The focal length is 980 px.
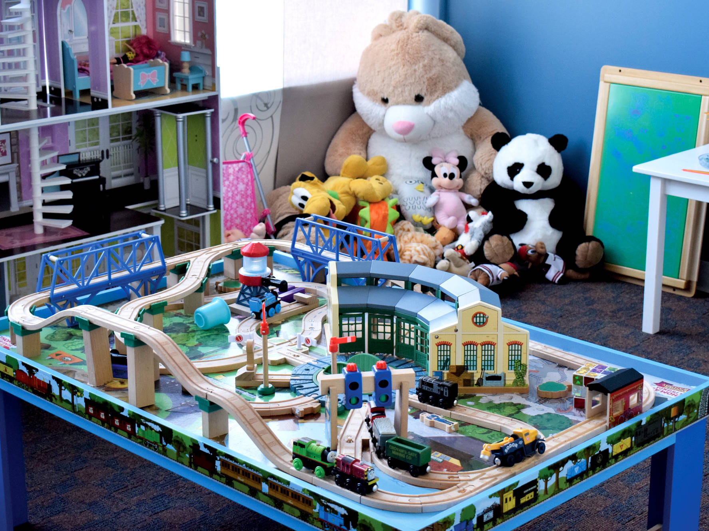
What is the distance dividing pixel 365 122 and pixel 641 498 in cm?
249

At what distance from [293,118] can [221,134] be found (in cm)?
81

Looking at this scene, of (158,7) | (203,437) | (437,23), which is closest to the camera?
(203,437)

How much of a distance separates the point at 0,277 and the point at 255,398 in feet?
6.08

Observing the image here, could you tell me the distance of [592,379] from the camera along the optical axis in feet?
6.47

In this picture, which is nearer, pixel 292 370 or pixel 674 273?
pixel 292 370

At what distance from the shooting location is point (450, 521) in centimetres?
158

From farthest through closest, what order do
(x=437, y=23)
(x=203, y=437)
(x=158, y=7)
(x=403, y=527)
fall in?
(x=437, y=23) > (x=158, y=7) > (x=203, y=437) > (x=403, y=527)

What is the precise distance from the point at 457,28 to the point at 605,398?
3.31 metres

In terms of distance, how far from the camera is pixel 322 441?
6.11 feet

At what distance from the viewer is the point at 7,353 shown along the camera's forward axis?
2.18m

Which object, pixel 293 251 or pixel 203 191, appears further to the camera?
pixel 203 191

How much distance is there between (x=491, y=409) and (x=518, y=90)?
3013 millimetres

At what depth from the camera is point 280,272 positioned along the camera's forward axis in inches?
111

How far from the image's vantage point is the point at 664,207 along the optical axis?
3633mm

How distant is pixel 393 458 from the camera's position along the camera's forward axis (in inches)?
68.5

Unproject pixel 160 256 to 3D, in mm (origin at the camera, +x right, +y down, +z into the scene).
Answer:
(-512, -24, 2599)

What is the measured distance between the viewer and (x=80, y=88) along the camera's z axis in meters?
3.49

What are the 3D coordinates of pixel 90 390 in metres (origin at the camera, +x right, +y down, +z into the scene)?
(-0.54, 0.26, 2.02)

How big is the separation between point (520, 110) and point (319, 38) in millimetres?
1041

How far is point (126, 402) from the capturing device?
202 cm

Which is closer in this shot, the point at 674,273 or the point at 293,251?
the point at 293,251

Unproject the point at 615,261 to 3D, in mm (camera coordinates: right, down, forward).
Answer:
(1181, -18, 4414)
